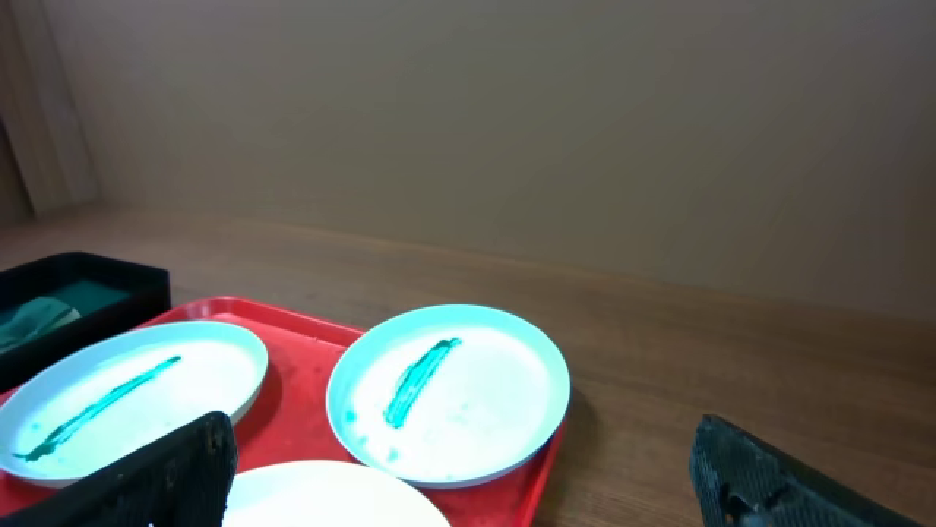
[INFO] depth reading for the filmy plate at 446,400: 37 centimeters.
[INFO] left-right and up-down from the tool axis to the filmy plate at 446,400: Left by 1 centimeter, down by 18 centimeters.
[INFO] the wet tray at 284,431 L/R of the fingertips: Left.
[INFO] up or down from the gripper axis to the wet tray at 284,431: You'd move down.
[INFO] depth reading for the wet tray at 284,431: 35 centimeters.
